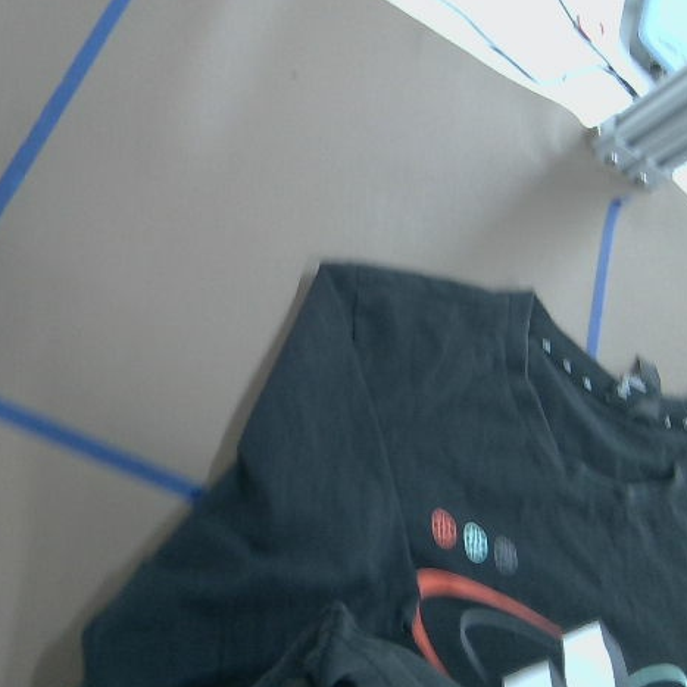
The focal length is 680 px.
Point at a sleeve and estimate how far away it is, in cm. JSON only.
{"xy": [296, 533], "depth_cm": 37.3}
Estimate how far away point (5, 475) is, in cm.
33.1
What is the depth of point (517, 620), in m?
0.41
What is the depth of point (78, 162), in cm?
39.2
